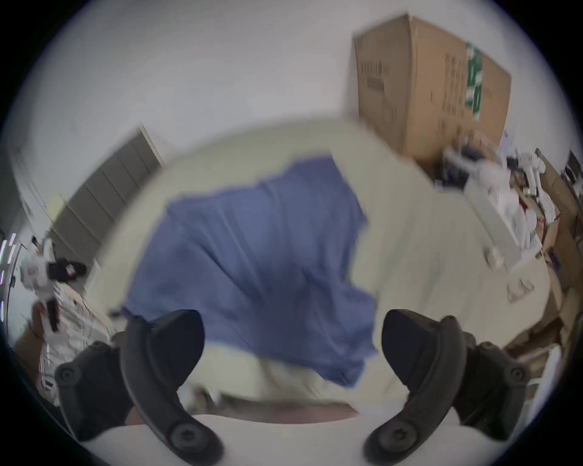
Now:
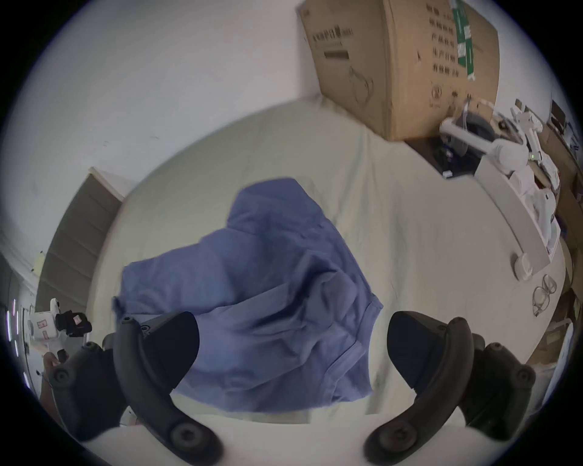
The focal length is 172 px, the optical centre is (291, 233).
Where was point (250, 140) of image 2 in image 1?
[298, 136]
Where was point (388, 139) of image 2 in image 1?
[400, 153]
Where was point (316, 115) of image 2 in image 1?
[352, 128]
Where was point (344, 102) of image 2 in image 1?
[375, 123]
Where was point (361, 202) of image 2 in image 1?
[370, 186]
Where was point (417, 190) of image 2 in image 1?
[411, 187]
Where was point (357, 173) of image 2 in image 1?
[372, 170]
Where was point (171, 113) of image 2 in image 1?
[231, 99]
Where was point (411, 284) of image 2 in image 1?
[396, 234]
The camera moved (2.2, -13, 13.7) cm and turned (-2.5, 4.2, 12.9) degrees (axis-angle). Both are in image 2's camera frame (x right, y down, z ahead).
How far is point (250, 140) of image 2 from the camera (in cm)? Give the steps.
Match in image 1: (298, 136)
Lens distortion: too large to triangulate
Estimated depth ≈ 52.8 cm
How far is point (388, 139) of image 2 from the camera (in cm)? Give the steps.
Match in image 1: (400, 153)
Lens distortion: too large to triangulate
Estimated depth ≈ 35.8 cm
